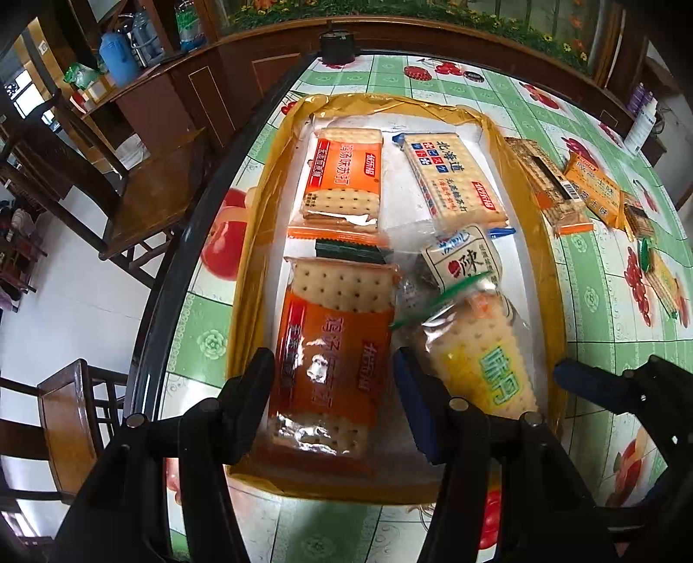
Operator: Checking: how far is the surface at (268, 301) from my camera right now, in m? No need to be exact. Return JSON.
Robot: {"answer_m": 0.16}
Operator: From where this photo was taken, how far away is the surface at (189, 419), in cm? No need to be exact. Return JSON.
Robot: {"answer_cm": 6}
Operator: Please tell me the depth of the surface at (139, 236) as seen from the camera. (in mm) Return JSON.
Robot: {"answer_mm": 592}
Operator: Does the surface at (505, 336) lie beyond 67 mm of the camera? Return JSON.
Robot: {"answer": true}
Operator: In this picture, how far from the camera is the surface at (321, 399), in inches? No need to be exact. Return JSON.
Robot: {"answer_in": 5}
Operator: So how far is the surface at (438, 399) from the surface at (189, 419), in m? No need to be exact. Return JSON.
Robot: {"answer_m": 0.08}
